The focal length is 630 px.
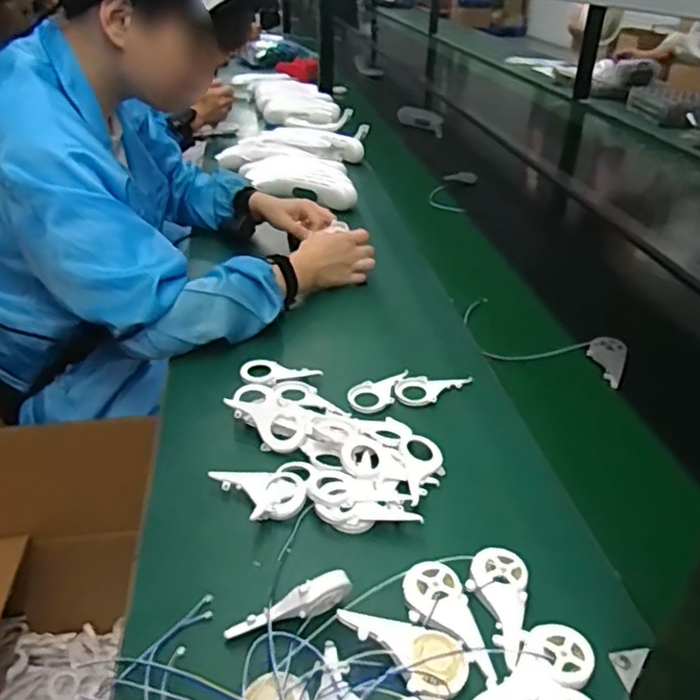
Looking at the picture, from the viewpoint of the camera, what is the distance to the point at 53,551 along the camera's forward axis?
994 millimetres

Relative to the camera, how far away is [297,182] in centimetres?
123.5

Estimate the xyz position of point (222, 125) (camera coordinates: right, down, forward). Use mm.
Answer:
(-349, -615, 1727)

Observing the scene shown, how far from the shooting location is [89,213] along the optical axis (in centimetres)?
74.1

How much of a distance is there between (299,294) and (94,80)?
38.5 cm

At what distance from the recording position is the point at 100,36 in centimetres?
77.7

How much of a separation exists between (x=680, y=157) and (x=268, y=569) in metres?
1.816

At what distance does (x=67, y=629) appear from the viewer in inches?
40.07

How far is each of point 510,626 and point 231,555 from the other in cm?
22.6

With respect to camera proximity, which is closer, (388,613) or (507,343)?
(388,613)

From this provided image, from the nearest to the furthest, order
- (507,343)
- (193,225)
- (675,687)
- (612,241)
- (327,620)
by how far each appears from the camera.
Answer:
(675,687) < (327,620) < (507,343) < (193,225) < (612,241)

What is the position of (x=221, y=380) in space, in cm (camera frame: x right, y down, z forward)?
(-14.8, 3.5, 72.7)

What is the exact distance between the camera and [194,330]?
0.758 meters

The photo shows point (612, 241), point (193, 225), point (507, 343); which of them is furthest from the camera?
point (612, 241)

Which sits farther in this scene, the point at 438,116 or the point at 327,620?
the point at 438,116

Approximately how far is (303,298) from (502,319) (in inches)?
11.38

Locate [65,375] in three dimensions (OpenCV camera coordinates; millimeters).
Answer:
(-433, 39, 963)

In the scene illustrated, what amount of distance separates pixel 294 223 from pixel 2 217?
17.18 inches

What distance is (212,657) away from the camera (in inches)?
17.60

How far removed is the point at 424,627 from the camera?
457 mm

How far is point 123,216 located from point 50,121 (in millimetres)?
128

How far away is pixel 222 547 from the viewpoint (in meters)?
0.527
